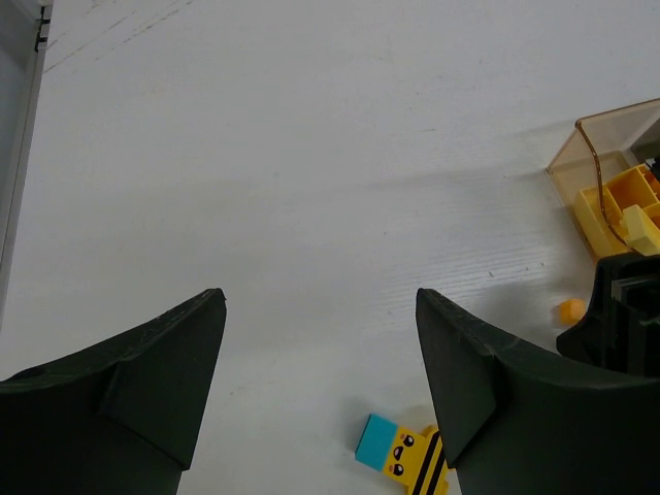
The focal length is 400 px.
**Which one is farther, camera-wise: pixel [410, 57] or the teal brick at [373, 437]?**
pixel [410, 57]

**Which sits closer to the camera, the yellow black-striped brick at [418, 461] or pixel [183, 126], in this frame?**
yellow black-striped brick at [418, 461]

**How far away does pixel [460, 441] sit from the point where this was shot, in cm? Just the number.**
9.9

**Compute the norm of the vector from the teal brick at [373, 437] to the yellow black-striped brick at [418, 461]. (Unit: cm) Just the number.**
3.2

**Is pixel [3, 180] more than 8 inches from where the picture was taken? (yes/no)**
Yes

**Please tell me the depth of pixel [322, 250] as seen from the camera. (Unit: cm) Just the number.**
34.7

